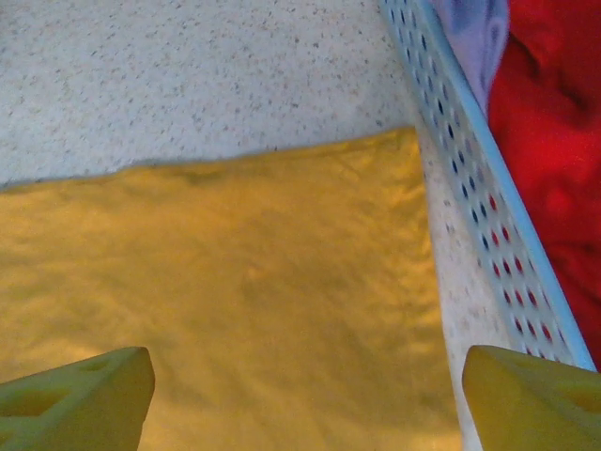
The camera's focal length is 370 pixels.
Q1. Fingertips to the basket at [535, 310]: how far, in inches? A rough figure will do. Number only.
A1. 5

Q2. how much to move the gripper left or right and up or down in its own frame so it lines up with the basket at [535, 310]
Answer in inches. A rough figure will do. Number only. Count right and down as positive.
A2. [4, 1]

